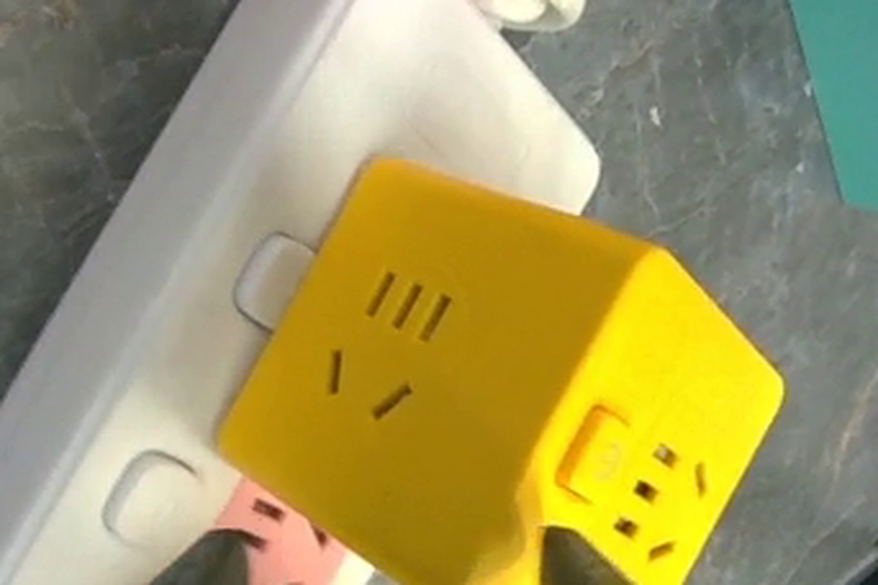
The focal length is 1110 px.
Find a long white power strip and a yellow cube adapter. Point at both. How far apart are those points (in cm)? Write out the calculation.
Long white power strip: at (358, 70), depth ≈ 18.1 cm
Yellow cube adapter: at (509, 386), depth ≈ 15.5 cm
Offset in the image plane ≈ 5.6 cm
Depth offset = 18.1 − 15.5 = 2.6 cm
Total distance = √(offset in the image plane² + depth offset²) = √(5.6² + 2.6²) = 6.2 cm
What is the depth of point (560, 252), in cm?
15.7
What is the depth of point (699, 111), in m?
0.30
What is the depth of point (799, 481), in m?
0.42
